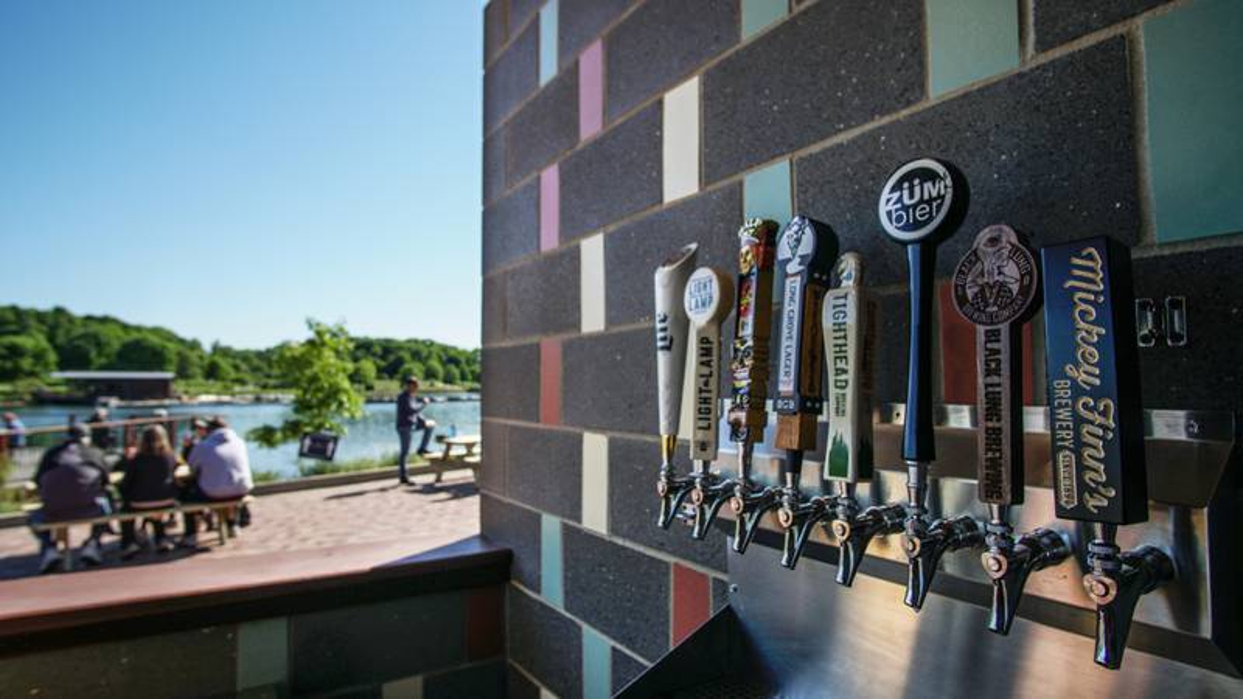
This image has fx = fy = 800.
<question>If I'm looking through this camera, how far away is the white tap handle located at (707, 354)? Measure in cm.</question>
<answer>The camera is 118.7 centimetres from the white tap handle located at (707, 354).</answer>
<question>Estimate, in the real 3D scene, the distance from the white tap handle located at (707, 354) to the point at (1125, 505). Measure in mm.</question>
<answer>It's about 594 millimetres.</answer>
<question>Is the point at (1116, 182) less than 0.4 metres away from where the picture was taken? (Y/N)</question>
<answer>N</answer>
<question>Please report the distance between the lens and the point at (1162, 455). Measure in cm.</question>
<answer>Depth: 77.4 centimetres.</answer>
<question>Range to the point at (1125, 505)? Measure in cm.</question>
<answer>The camera is 69.7 centimetres from the point at (1125, 505).</answer>
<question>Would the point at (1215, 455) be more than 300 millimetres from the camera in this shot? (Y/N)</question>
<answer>Y</answer>
